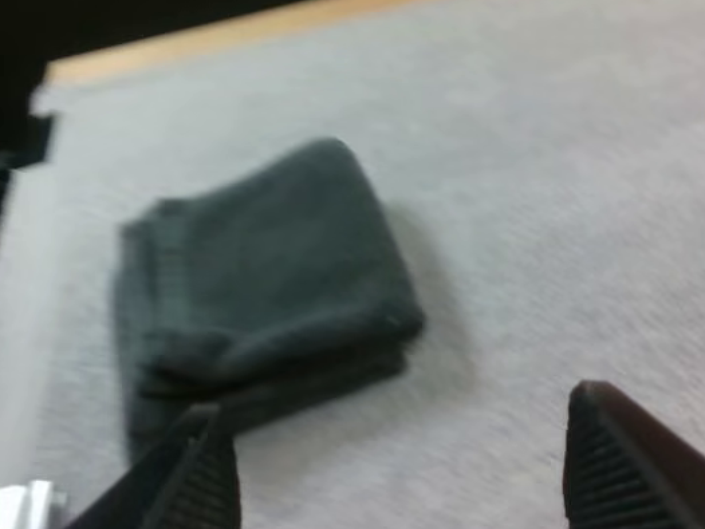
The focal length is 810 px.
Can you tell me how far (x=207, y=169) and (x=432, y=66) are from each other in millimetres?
160

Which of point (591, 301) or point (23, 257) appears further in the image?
point (23, 257)

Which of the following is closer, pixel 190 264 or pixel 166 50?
pixel 190 264

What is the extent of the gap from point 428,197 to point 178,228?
0.442 feet

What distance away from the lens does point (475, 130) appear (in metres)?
0.473

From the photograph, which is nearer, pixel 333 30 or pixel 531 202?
pixel 531 202

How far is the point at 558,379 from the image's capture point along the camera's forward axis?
0.343 metres

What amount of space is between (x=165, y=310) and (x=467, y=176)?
17.9 centimetres

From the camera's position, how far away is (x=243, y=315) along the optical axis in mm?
369

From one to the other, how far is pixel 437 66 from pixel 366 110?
0.184ft

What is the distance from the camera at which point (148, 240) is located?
16.00 inches

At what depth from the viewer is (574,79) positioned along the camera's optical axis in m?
0.478

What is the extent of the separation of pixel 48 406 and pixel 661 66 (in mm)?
378

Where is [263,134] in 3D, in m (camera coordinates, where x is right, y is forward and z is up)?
(-0.058, 0.533, 0.085)

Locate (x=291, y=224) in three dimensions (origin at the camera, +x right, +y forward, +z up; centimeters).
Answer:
(-2.9, 39.4, 1.9)

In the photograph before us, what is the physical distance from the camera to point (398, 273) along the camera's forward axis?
0.364m

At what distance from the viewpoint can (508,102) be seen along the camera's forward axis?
0.482 metres

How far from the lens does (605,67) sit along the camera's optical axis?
476 mm

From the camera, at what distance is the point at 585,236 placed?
394 mm

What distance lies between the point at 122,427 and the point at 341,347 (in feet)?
0.400

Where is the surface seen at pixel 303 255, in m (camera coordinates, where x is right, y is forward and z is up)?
(-0.023, 0.381, 0.004)
